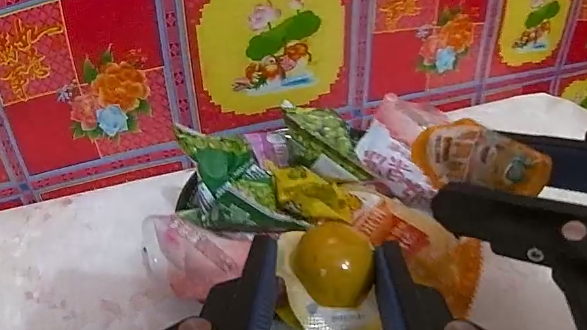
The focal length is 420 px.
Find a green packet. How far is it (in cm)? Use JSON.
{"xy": [235, 195], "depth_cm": 17.8}
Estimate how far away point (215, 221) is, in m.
0.19
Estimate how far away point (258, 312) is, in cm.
9.1
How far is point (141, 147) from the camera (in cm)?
30.7
